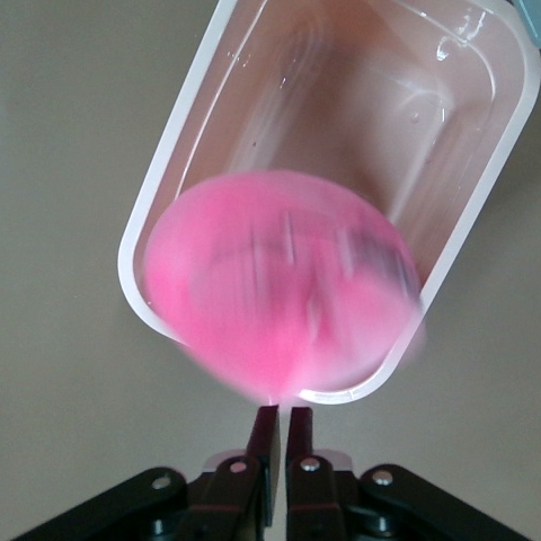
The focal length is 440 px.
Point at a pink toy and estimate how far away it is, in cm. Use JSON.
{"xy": [282, 281], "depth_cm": 20.1}
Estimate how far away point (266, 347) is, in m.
0.19
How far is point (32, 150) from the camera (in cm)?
46.5
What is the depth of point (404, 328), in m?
0.21
